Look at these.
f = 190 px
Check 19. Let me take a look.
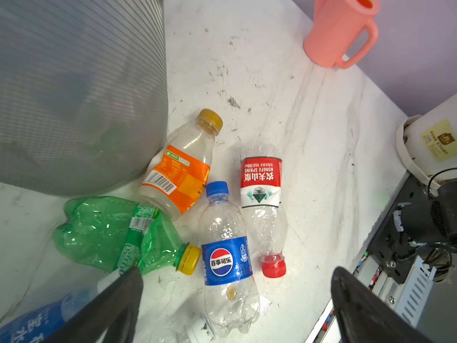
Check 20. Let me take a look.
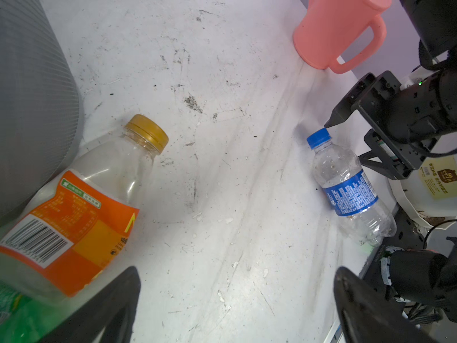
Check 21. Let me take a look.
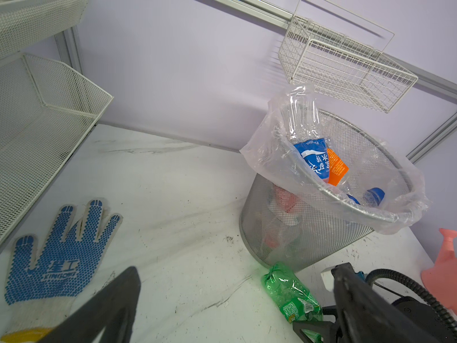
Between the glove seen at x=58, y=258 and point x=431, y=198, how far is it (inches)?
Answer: ~44.1 inches
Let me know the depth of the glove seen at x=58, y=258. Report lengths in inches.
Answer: ~14.4 inches
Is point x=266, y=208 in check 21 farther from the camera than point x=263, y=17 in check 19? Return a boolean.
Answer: False
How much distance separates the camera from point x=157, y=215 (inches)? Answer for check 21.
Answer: ~18.5 inches
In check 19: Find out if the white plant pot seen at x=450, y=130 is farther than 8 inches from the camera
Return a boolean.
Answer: True
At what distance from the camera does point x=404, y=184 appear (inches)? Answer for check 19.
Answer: ~14.5 inches
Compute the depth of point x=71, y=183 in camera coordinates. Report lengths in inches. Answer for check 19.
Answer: ~8.7 inches
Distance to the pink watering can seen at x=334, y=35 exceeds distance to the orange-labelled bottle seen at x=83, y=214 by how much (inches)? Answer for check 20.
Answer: ~5.0 inches
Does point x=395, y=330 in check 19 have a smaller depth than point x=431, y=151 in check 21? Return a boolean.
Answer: True
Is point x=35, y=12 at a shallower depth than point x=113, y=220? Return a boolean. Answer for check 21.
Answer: True
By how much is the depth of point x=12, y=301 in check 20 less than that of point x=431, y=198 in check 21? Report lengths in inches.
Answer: 21.8 inches
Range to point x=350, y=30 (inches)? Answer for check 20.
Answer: ~11.4 inches
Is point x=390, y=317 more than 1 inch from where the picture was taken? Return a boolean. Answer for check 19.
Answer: True
